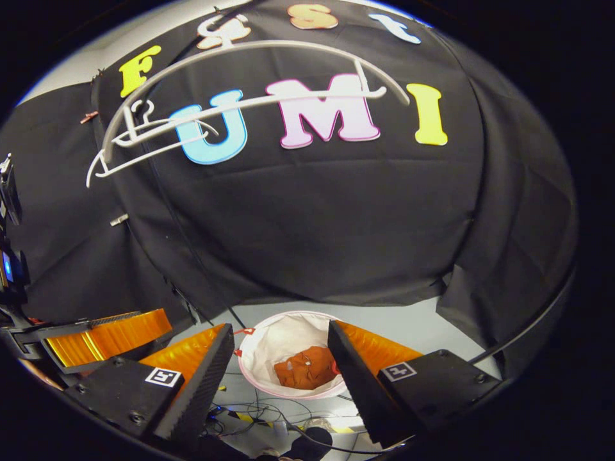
Operator: How far does the camera sit from the surface at (158, 287)? Reply in plain English.
Robot: It's roughly 94.8 cm from the lens.
Operator: In this picture, how far from the camera is the surface at (169, 342)? Reply in plain English.
Robot: Approximately 99.0 cm.
Operator: From where the camera stands, is the surface at (138, 251) or the surface at (184, 299) closer? Reply in plain English.
Robot: The surface at (138, 251) is closer.
Operator: How far is the surface at (184, 299) located from the surface at (396, 206)? Reply in plain English.
Robot: About 138.1 cm apart.
Operator: Camera distance of the surface at (266, 371)? Reply in plain English.
Robot: The camera is 58.4 cm from the surface at (266, 371).
